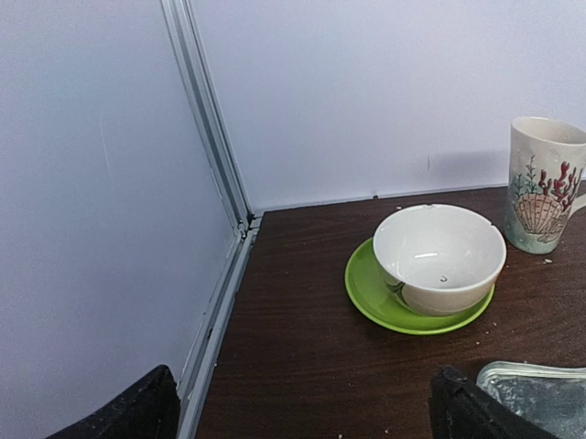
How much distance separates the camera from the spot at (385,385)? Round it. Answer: 22 centimetres
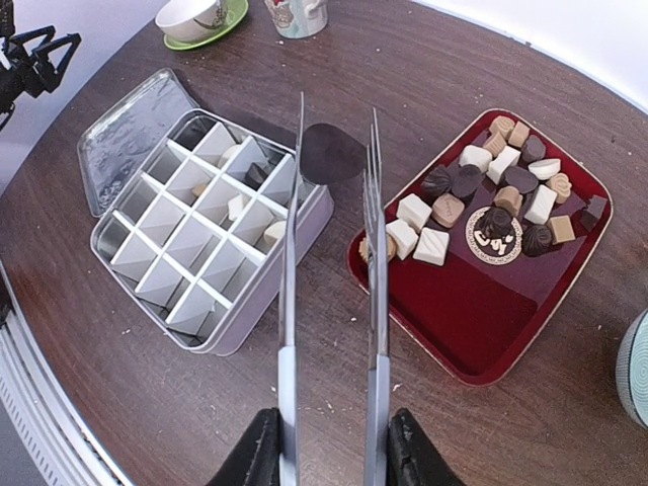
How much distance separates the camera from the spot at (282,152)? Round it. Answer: 30 centimetres
